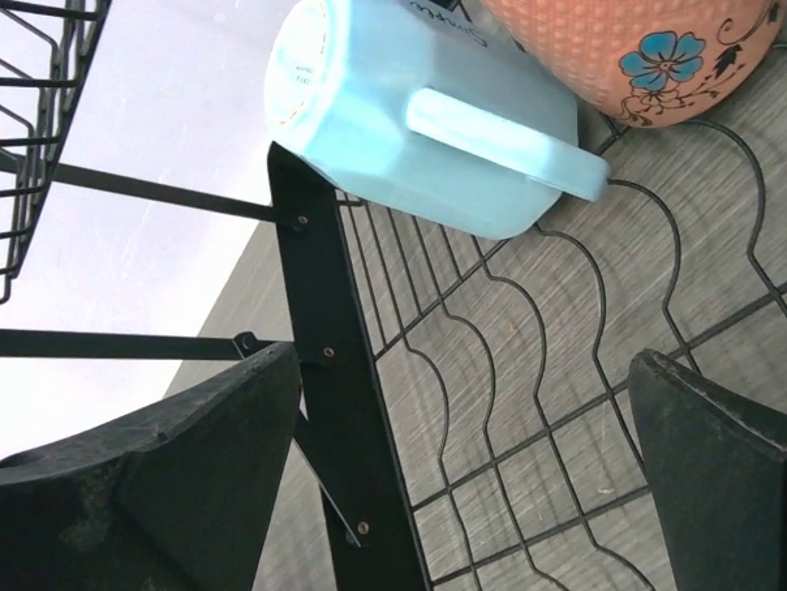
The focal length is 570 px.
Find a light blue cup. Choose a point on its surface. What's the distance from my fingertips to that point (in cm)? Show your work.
Where the fingertips would meet: at (462, 362), depth ≈ 14.9 cm
Light blue cup: at (425, 114), depth ≈ 18.9 cm
Forward = object depth - fingertip depth = 18.9 - 14.9 = 4.0 cm
Right of the fingertips ≈ -1.3 cm
Down from the fingertips ≈ -7.8 cm
Total distance = √(forward² + right² + down²) = √(4.0² + (-1.3)² + (-7.8)²) = 8.9 cm
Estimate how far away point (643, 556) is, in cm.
22.1
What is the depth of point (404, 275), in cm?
35.6
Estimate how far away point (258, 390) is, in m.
0.120
